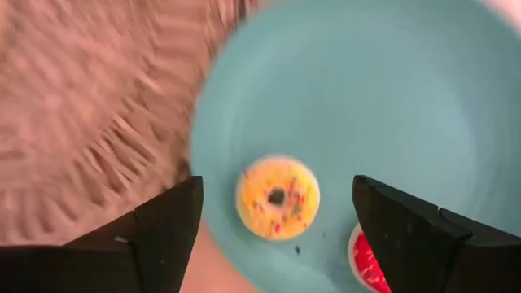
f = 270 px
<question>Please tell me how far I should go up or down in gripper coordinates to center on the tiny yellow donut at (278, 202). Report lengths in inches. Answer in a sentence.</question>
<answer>The TCP, moving up or down in the end effector's frame to center on the tiny yellow donut at (278, 202), needs to go 1.2 inches down.</answer>
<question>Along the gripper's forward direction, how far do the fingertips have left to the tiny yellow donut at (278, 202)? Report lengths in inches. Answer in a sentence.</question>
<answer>Moving straight along its axis, the tool tip reaches the level of the tiny yellow donut at (278, 202) after 1.4 inches.</answer>
